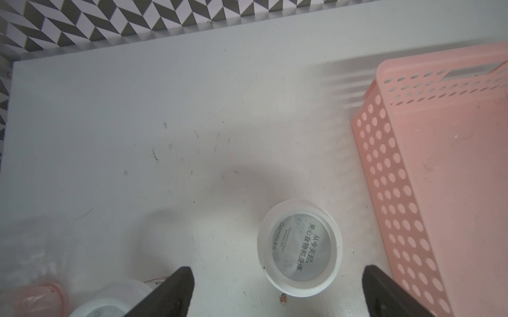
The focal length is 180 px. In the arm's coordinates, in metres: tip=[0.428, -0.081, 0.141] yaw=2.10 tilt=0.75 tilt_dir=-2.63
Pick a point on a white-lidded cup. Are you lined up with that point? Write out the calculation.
White-lidded cup: at (299, 247)
Spot straight below the gripper: (267, 252)
Error right in the image ≈ 0.028 m
Error up in the image ≈ 0.004 m
Image right, in the arm's axes = (cos(yaw), sin(yaw)) = (cos(2.10), sin(2.10)) = (-0.505, 0.863)
Image up, in the arm's axes = (-sin(yaw), cos(yaw)) = (-0.863, -0.505)
Move = error right * image right + error up * image up = 0.028 * (-0.505, 0.863) + 0.004 * (-0.863, -0.505) = (-0.018, 0.022) m
Target = tip + move = (0.428, -0.081) + (-0.018, 0.022) = (0.410, -0.059) m
Length of the move = sqrt((-0.018)^2 + 0.022^2) = 0.028 m
Lined up (within 0.02 m)? 0.028 >= 0.02, so no
